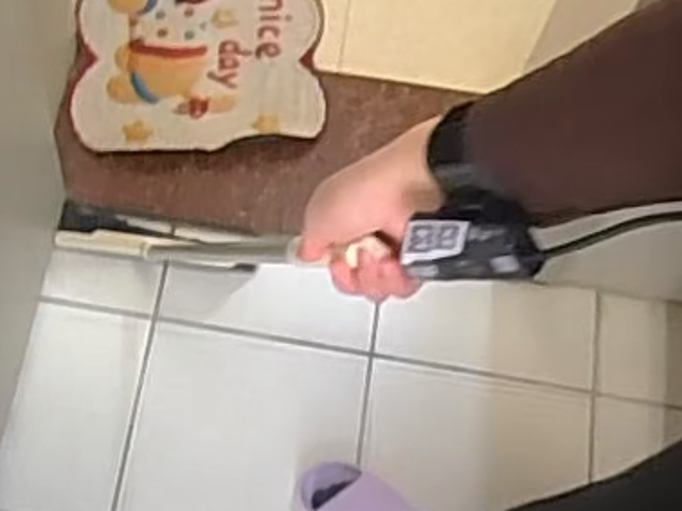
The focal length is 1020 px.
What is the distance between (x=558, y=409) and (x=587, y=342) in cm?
10.4

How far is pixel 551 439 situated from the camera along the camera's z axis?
137.5cm

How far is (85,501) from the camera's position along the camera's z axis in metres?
1.275

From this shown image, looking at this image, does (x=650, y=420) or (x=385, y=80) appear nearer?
(x=650, y=420)

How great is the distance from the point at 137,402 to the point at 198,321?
0.143m

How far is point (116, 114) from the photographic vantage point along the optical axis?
4.898 ft

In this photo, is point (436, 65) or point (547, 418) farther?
point (436, 65)

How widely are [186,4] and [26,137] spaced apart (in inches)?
13.43

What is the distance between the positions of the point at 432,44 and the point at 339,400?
58.2 cm

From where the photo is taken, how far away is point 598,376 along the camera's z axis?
1427mm

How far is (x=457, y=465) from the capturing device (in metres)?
1.343

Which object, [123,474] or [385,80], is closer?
[123,474]

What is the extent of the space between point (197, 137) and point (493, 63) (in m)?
0.462

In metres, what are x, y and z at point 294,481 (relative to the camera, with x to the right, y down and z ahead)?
(-0.060, 0.295, 1.328)

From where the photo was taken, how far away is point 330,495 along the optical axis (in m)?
1.297

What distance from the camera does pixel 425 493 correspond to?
1.308 metres

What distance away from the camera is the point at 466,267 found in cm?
54.2

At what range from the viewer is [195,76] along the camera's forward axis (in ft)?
5.104

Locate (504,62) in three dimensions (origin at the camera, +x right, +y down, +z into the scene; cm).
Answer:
(24.0, -28.8, 160.5)

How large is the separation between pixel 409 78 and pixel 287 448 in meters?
0.601

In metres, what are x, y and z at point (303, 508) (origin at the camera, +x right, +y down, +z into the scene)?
(-0.047, 0.323, 1.296)
